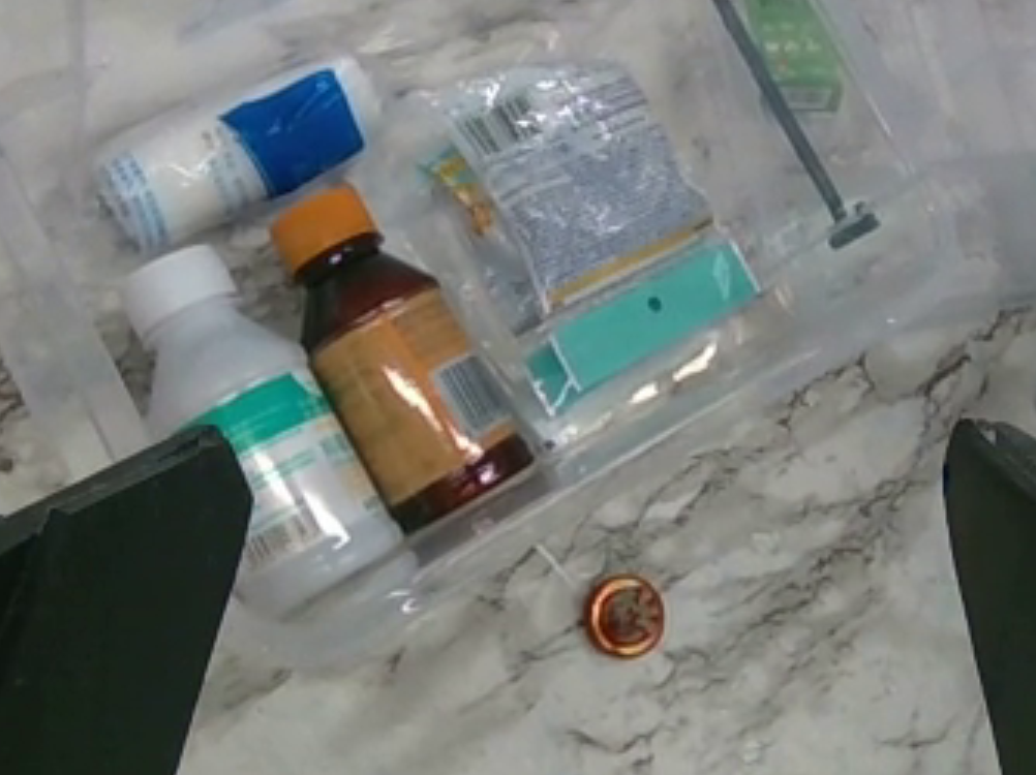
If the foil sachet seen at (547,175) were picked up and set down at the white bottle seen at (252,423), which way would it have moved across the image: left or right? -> left
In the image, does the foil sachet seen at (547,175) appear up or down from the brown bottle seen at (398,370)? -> up
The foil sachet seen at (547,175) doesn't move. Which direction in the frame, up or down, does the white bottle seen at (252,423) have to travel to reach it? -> up
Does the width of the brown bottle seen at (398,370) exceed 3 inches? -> no
